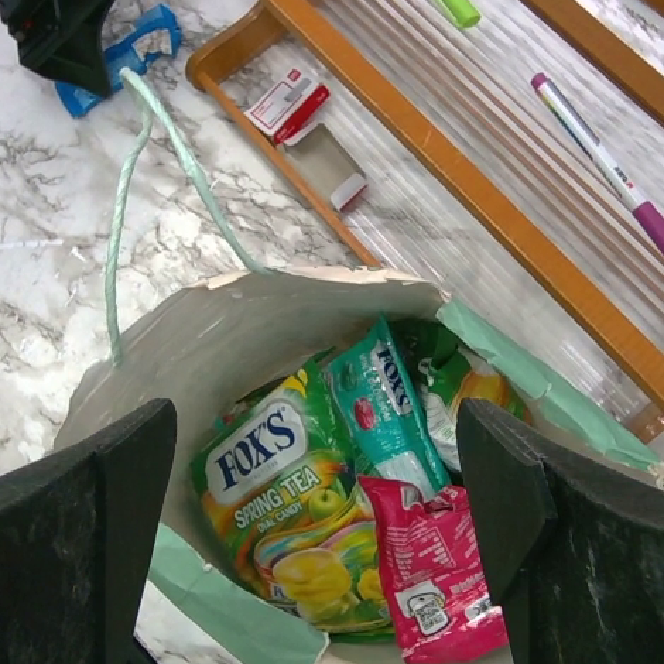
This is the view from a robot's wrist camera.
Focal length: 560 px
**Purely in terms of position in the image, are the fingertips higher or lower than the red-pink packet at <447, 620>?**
higher

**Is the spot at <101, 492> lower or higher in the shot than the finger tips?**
lower

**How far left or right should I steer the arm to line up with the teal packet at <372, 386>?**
right: 25 mm

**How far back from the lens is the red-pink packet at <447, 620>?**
roughly 256 mm

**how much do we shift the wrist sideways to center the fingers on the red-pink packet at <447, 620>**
right: 55 mm

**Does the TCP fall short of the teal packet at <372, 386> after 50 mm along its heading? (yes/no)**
yes

